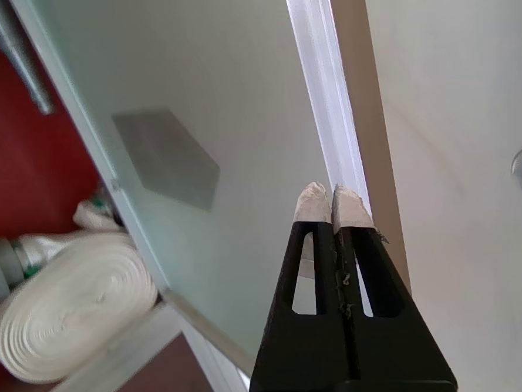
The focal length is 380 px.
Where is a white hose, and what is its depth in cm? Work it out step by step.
Location: (56, 321)
Edges: (41, 270), (102, 347)
Size in pixels = √((102 - 41)² + (347 - 270)²) = 98 px
True size ≈ 17.0 cm
Depth = focal length × true size / size in pixels = 380 × 17.0 / 98 = 65.9 cm
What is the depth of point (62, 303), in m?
0.62
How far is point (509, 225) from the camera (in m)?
0.43
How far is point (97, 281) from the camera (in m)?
0.66
